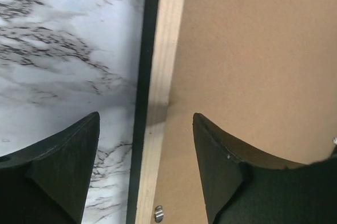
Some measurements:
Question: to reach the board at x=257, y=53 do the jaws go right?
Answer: Yes

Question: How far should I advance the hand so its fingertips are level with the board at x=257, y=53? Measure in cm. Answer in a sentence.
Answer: In the pointing direction, the distance still to close between the jaws and the board at x=257, y=53 is 5.7 cm.

